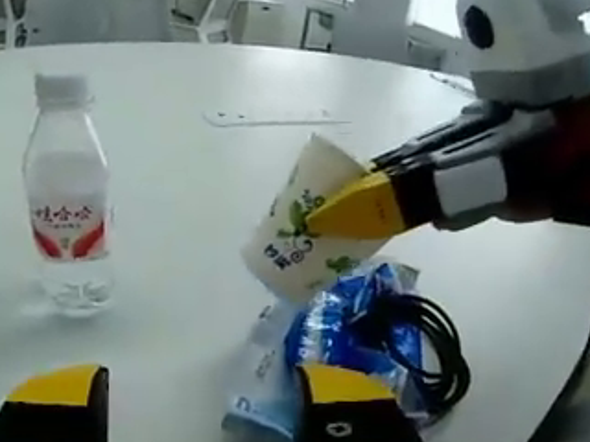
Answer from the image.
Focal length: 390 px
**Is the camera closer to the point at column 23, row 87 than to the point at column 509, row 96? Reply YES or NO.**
NO

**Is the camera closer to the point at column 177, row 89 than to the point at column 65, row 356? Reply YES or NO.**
NO

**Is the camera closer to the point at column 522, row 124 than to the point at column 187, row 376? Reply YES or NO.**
YES

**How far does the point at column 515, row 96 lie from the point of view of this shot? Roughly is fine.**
0.17 m

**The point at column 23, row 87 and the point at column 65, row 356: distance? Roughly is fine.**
0.58 m

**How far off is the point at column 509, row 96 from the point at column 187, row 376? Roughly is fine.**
0.25 m

